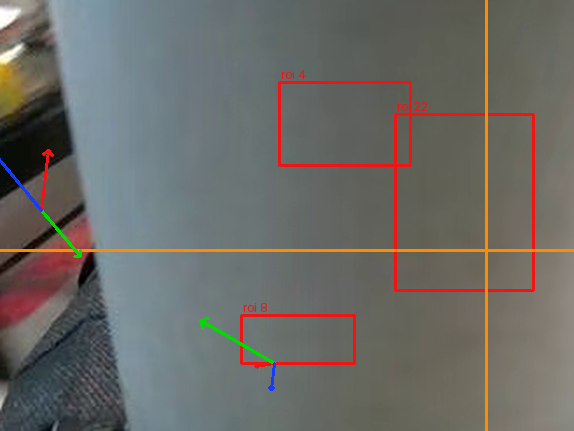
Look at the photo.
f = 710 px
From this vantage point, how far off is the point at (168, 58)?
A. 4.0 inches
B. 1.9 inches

B.

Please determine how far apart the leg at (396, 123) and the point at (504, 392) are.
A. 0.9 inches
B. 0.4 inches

A.

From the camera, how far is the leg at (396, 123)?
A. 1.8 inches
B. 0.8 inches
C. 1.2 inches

A.

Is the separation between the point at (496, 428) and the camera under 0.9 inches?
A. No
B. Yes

A.

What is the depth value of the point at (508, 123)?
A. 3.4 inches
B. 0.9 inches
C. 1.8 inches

C.

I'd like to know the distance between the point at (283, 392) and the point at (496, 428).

0.6 inches

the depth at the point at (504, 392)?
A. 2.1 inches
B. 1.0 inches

A.

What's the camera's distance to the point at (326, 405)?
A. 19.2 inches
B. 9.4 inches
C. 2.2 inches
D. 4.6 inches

C.

